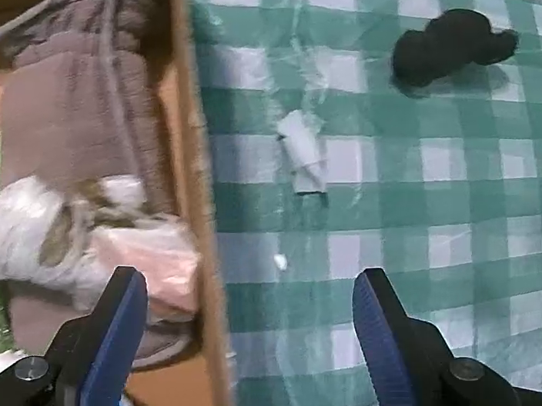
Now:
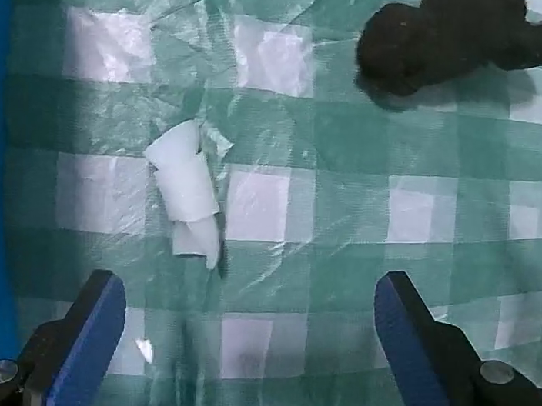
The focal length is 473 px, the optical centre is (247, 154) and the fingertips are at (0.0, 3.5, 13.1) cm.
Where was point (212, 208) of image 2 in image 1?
[320, 159]
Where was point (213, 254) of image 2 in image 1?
[321, 190]
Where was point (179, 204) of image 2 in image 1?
[302, 157]
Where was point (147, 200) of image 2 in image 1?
[275, 160]
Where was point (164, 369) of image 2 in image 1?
[293, 274]
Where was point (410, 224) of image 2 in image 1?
[437, 168]
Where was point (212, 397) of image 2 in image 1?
[325, 294]
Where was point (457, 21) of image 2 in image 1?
[450, 37]
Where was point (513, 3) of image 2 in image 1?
[483, 23]
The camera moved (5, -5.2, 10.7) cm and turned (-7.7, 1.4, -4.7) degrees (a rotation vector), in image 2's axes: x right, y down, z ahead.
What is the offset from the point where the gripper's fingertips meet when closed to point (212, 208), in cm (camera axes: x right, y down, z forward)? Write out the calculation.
Same point in image 1: (320, 159)
Lens distortion: small
Without the rotation = (320, 159) rotated by (7.7, -1.4, 4.7) degrees = (311, 101)
Parallax in y = 101 - 208 = -107 px
Pixels from centre = 101 - 154 = -53 px
Depth = (focal length * move down - pixels from centre * move ahead) / parallax = (473 * (-5.2) - (-53) * 10.7) / (-107) = (-2459.6 - (-567.1)) / (-107) = -1892.5 / (-107) = 17.7 cm
Right of the camera = (x - centre x) * depth / focal length = (212 - 247) * 17.7 / 473 = -1.3 cm
Down from the camera = (y - centre y) * depth / focal length = (208 - 154) * 17.7 / 473 = 2.0 cm
From the fingertips = (right, down, depth) - fingertips = (-1.3, 2.0, 17.7) - (0.0, 3.5, 13.1) = (-1.3, -1.5, 4.6) cm
Would the fingertips close on that exact spot? no
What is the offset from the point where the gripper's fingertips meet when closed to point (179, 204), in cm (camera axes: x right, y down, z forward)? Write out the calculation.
Same point in image 1: (302, 157)
Lens distortion: small
Without the rotation = (302, 157) rotated by (7.7, -1.4, 4.7) degrees = (293, 97)
Parallax in x = 293 - 179 = 114 px
Pixels from centre = 293 - 247 = 46 px
Depth = (focal length * move right - pixels from centre * move ahead) / parallax = (473 * 5 - 46 * 10.7) / 114 = (2365 - 492.2) / 114 = 1872.8 / 114 = 16.4 cm
Right of the camera = (x - centre x) * depth / focal length = (179 - 247) * 16.4 / 473 = -2.4 cm
Down from the camera = (y - centre y) * depth / focal length = (204 - 154) * 16.4 / 473 = 1.7 cm
From the fingertips = (right, down, depth) - fingertips = (-2.4, 1.7, 16.4) - (0.0, 3.5, 13.1) = (-2.4, -1.8, 3.3) cm
Would the fingertips close on that exact spot? no
